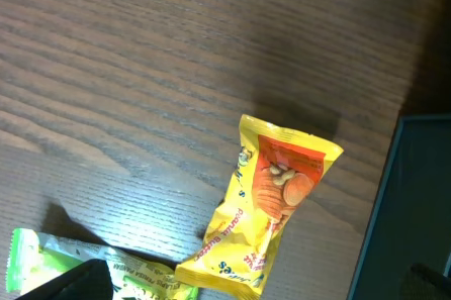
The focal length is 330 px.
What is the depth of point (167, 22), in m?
0.213
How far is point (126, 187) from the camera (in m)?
0.224
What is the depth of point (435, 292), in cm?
7.7
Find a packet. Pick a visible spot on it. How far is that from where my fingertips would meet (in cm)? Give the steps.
Where the fingertips would meet: at (250, 279), depth ≈ 9.5 cm
Packet: at (285, 161), depth ≈ 19.0 cm
Ahead = object depth - fingertip depth = 19.0 - 9.5 = 9.5 cm
Right of the fingertips ≈ 2.0 cm
Down from the fingertips ≈ -3.5 cm
Distance = sqrt(ahead^2 + right^2 + down^2) = sqrt(9.5^2 + 2.0^2 + (-3.5)^2) = 10.3 cm
